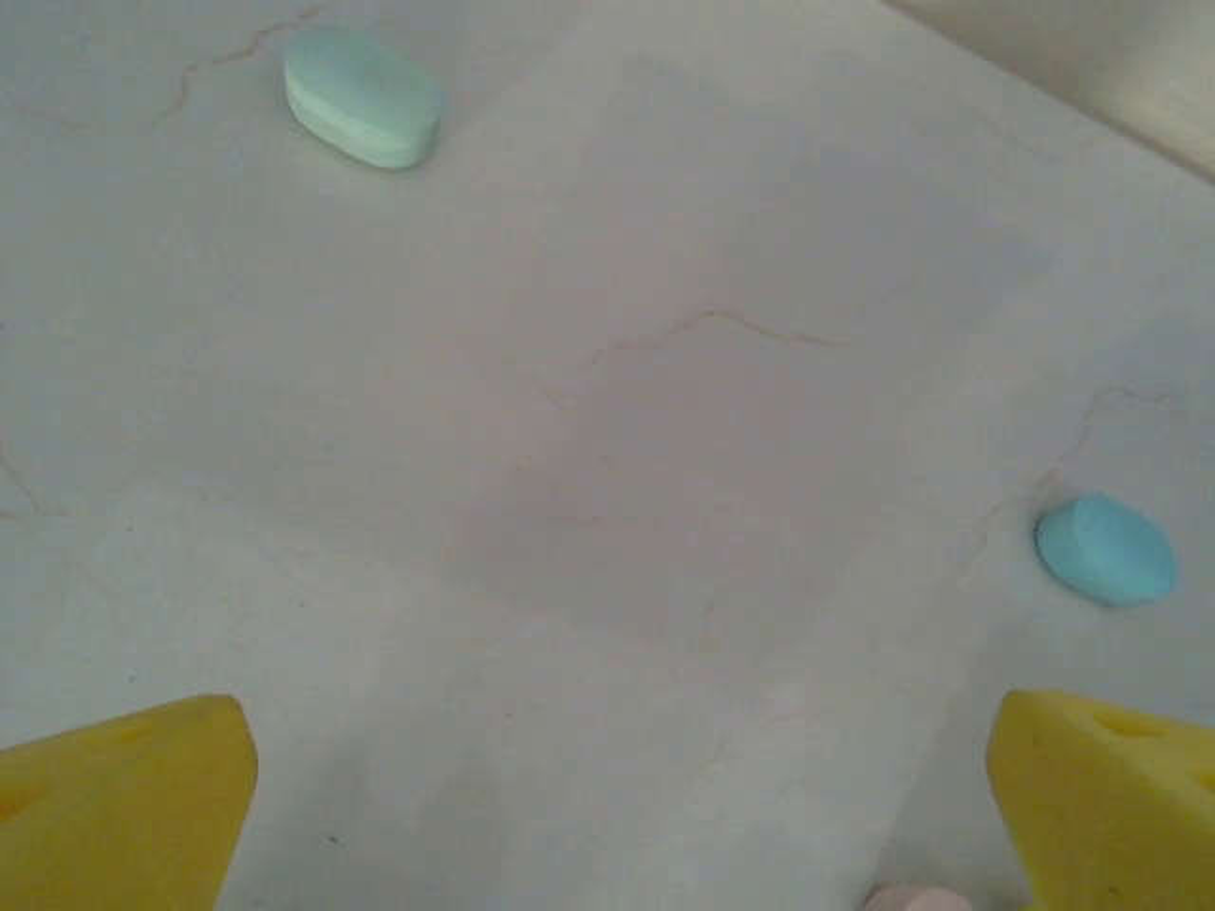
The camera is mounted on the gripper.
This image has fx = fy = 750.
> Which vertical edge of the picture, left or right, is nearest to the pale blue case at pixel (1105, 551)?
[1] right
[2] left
1
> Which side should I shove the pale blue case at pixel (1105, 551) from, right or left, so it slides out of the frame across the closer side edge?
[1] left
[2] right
1
